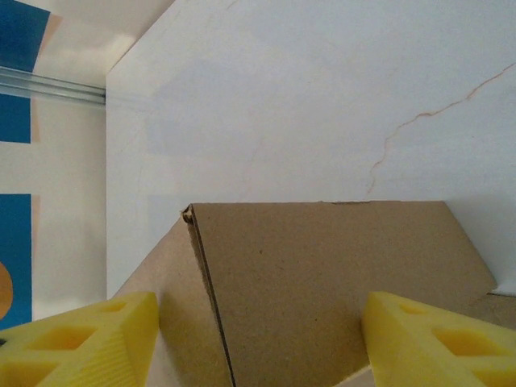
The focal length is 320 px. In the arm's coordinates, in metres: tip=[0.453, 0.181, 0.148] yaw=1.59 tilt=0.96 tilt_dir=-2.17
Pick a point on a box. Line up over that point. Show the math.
Box: at (262, 286)
Going straight down, the gripper lands at: (260, 306)
Gap right in the image: about 0.009 m
Gap up in the image: about 0.009 m
Image right, in the arm's axes = (cos(yaw), sin(yaw)) = (cos(1.59), sin(1.59)) = (-0.019, 1.000)
Image up, in the arm's axes = (-sin(yaw), cos(yaw)) = (-1.000, -0.019)
Move = gap right * image right + gap up * image up = 0.009 * (-0.019, 1.000) + 0.009 * (-1.000, -0.019) = (-0.009, 0.009) m
New position = tip + move = (0.453, 0.181) + (-0.009, 0.009) = (0.444, 0.190) m
Length of the move = sqrt((-0.009)^2 + 0.009^2) = 0.013 m
Lined up to begin with (within 0.02 m)? 0.013 < 0.02, so yes
